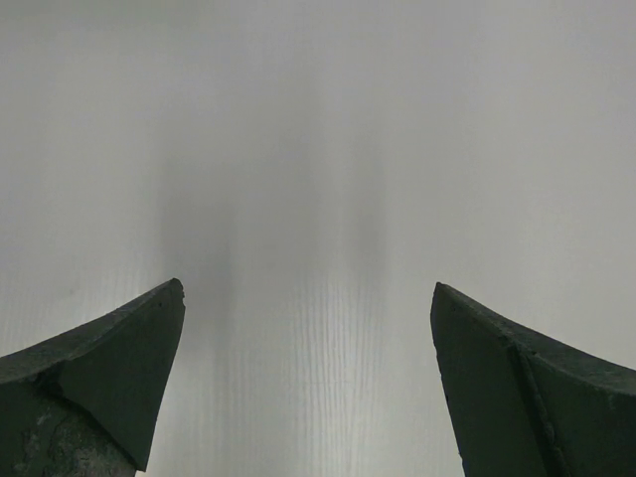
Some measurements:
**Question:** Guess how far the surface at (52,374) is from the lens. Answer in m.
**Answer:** It's 0.073 m away.

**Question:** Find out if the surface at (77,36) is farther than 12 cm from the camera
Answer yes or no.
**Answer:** yes

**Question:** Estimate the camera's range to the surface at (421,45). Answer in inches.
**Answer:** Its depth is about 13.6 in.

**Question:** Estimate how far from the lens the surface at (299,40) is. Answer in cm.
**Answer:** About 31.7 cm.

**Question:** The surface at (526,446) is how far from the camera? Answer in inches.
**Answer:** Roughly 3.3 in.

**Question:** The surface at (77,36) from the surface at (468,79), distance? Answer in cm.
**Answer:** About 29.1 cm apart.

